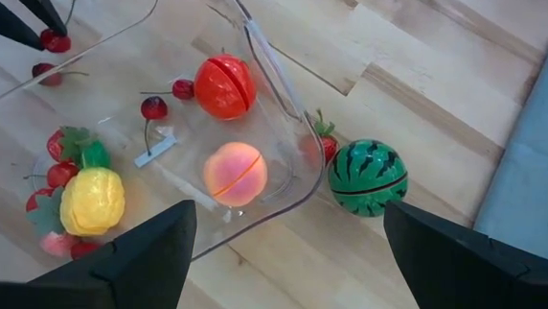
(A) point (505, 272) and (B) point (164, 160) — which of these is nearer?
(A) point (505, 272)

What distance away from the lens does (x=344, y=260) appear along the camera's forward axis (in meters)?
0.279

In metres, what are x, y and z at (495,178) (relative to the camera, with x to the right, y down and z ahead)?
(0.198, 0.021, 0.279)

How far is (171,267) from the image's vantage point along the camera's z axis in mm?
81

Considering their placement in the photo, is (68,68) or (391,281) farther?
(68,68)

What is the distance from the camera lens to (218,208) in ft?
0.943

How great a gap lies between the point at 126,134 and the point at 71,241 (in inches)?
4.16

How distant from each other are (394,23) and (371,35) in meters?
0.026

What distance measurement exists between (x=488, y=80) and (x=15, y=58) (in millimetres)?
468

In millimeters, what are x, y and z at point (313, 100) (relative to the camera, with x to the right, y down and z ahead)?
(38, -52, 300)

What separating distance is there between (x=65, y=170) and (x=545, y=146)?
423 millimetres

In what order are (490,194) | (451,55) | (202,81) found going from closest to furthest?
(202,81) < (490,194) < (451,55)

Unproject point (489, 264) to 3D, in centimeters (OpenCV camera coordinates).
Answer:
(4.5, 2.3, 6.5)

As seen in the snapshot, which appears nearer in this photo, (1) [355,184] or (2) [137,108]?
(1) [355,184]

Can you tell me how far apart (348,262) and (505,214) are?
141 millimetres

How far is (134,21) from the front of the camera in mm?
316

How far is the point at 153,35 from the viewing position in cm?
31.4

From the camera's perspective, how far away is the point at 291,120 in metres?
0.298

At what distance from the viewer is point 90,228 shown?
0.247 m

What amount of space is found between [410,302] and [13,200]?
0.381 m

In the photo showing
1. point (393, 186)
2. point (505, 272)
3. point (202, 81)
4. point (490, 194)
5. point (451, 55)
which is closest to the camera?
point (505, 272)

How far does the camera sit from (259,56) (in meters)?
0.308

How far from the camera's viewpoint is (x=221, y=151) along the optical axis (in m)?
0.254
